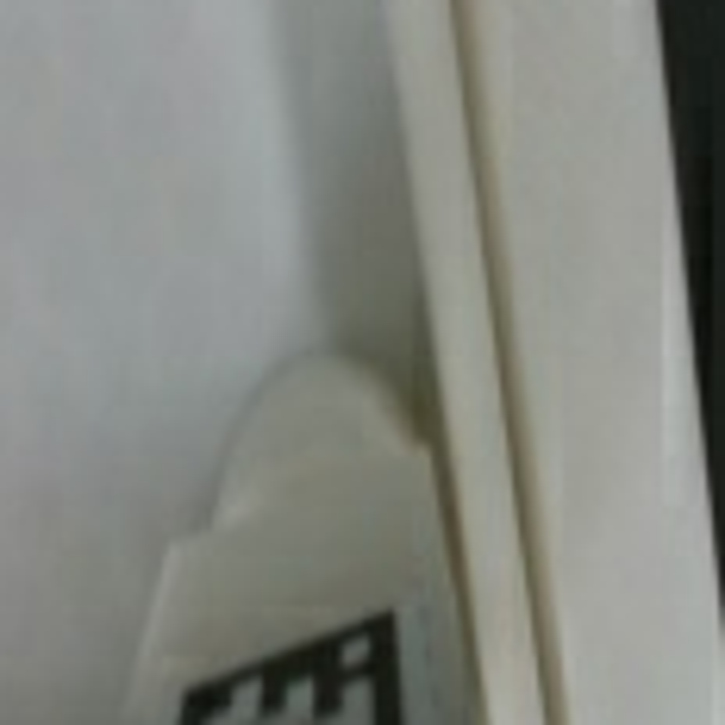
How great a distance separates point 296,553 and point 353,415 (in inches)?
1.20

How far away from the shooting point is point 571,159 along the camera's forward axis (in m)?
0.116

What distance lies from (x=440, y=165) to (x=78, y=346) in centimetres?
5.7

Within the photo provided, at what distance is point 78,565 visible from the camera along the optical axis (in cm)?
14.6

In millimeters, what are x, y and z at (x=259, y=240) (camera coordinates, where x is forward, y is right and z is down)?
(141, -15, -10)

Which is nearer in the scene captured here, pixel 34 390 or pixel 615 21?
pixel 615 21

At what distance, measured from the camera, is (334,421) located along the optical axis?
5.19 inches

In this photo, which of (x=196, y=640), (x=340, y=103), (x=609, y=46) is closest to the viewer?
(x=196, y=640)

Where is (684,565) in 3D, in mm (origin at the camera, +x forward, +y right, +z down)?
(124, 41, 14)

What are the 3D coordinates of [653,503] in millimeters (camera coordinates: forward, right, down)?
(123, 36, 10)

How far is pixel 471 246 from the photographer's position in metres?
0.118

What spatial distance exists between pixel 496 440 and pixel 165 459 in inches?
2.01

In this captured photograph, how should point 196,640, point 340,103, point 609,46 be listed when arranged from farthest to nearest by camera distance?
point 340,103 → point 609,46 → point 196,640

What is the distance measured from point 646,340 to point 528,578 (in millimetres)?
22

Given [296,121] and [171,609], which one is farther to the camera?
[296,121]

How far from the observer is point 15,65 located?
136mm

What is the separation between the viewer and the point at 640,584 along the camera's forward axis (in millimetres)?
124

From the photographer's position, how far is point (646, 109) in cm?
11.6

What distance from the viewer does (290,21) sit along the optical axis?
13.7cm

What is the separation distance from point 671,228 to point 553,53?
1.9cm

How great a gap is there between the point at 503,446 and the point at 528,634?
0.57 inches

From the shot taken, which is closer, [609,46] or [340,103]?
[609,46]

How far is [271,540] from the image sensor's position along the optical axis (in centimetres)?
10.7
